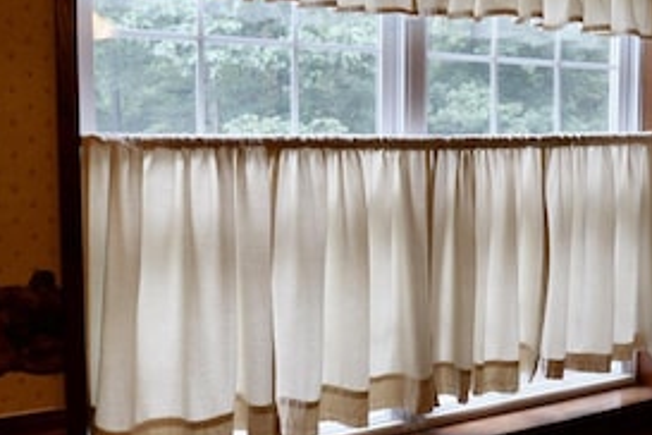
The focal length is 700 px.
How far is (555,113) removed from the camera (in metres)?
2.20

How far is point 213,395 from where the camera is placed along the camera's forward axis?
1.66 m

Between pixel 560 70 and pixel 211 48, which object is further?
pixel 560 70

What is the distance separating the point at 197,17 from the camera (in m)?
1.64

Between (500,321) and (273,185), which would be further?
(500,321)

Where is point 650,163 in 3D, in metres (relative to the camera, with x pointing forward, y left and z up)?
(2.25, -1.06, 0.18)

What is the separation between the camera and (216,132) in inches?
66.3

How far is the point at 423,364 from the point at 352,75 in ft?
2.65

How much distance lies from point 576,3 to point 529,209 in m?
0.63

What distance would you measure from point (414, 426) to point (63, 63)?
1.35m

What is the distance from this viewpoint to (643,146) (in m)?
2.25

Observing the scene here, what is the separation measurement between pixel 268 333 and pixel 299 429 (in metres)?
0.26

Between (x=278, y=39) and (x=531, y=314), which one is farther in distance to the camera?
(x=531, y=314)

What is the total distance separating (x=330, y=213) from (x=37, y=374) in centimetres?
76

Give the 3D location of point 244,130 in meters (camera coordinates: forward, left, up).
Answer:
(1.72, 0.20, 0.22)

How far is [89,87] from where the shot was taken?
1.56 metres

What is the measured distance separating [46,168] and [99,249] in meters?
0.22

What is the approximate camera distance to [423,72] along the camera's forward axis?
1.93 m

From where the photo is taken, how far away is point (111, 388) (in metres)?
1.56

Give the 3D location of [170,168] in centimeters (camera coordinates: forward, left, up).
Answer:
(158, 35, 11)

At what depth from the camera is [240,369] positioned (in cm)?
174
